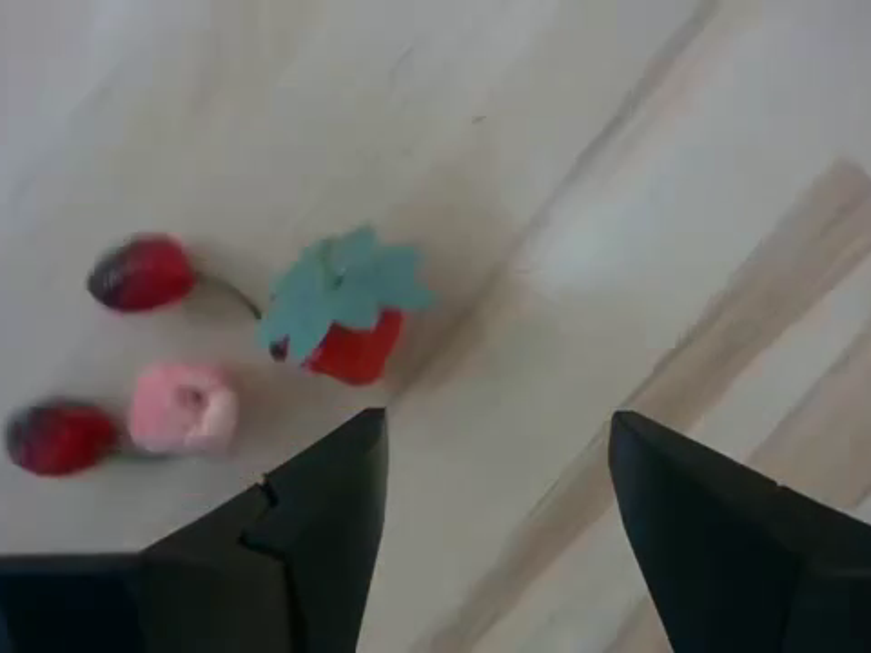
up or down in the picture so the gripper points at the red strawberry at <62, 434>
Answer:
down
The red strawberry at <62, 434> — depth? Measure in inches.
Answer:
~6 inches
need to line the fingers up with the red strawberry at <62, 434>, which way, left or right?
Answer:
left
